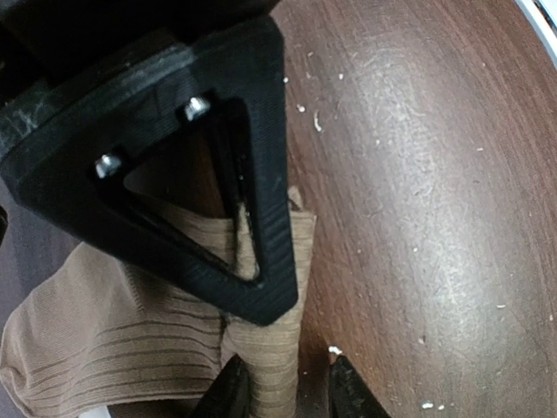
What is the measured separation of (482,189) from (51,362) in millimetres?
238

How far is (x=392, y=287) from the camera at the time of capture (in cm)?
10.1

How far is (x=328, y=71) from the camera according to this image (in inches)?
4.23

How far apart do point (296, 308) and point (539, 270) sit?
10.7 cm

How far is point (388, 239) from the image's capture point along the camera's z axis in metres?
0.102

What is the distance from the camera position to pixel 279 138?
0.063 m

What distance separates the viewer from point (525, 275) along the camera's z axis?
0.308 feet

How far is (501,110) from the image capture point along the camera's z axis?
98mm

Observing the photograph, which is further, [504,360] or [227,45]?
[504,360]

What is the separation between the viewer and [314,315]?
4.10 inches

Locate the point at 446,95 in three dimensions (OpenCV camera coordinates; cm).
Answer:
(6.6, -5.0, 10.1)

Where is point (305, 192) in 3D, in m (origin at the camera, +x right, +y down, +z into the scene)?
(0.007, -0.009, 0.106)

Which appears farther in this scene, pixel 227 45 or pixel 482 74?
pixel 482 74

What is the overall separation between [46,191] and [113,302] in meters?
0.091

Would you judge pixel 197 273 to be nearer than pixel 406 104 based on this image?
Yes

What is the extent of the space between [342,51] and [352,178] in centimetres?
5.5

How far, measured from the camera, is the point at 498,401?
92mm
